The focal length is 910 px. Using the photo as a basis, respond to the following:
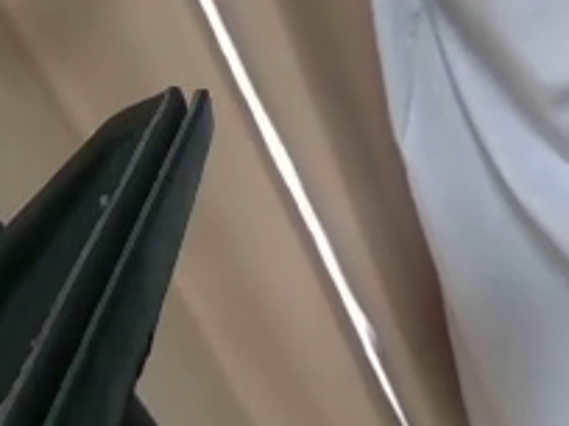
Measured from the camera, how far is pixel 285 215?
66.6 centimetres

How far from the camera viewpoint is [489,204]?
1.692ft

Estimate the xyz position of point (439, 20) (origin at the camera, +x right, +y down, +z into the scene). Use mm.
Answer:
(81, -101, 465)

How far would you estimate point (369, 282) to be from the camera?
0.728 meters

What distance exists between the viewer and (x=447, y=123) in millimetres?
500

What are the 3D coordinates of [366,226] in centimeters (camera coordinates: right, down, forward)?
(6.4, 1.0, 68.7)

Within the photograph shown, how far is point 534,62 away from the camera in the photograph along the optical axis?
43.0cm

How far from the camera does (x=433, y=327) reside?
783 mm

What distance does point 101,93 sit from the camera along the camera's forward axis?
57.5 cm

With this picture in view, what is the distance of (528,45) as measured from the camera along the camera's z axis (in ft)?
1.390

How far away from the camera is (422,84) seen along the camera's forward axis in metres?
0.493
